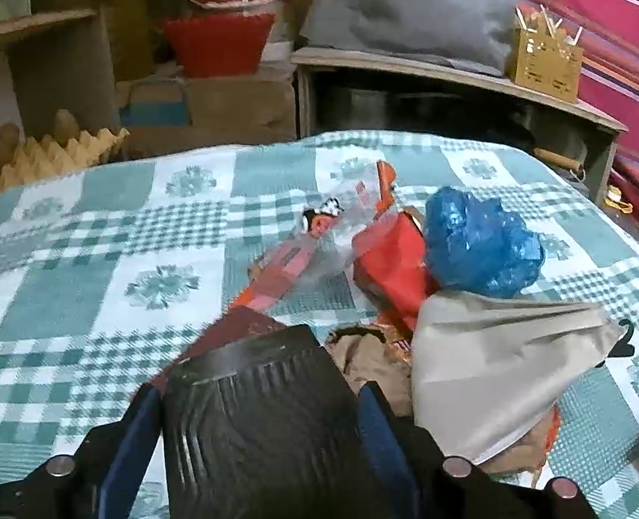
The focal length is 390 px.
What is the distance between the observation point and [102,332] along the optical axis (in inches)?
7.92

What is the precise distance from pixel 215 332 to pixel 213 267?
7.4 cm

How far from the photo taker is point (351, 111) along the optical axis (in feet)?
2.800

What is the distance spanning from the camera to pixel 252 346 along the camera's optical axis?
0.114 meters

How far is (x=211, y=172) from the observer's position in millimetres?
363

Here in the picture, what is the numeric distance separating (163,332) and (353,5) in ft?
2.917

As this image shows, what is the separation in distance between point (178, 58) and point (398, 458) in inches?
32.05

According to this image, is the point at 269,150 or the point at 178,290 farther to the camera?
the point at 269,150

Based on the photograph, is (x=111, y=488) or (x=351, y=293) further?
(x=351, y=293)

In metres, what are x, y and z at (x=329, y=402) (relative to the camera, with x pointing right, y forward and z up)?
(0.004, 0.113, -0.043)

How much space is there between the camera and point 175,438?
97 millimetres

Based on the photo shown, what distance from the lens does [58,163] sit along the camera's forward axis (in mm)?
547

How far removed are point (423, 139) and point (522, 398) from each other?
39.9cm

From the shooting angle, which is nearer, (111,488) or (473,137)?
(111,488)

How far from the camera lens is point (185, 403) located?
10.1cm

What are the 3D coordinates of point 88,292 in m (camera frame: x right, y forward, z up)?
(-0.153, 0.229, -0.020)

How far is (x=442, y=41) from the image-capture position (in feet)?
2.408
